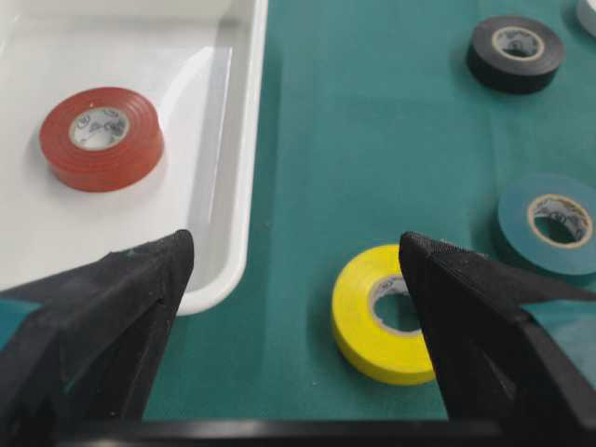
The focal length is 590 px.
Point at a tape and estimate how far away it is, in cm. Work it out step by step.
Pixel: (392, 356)
Opposite edges: (356, 257), (392, 384)
Size in pixels = sqrt((392 - 356)^2 + (384 - 257)^2) = 132 px
Actual size: about 7.0 cm
Depth = focal length * actual size / size in pixels = 590 * 7.0 / 132 = 31.3 cm
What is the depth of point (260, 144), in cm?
39.7
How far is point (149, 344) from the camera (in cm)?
13.5
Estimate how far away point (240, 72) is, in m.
0.402
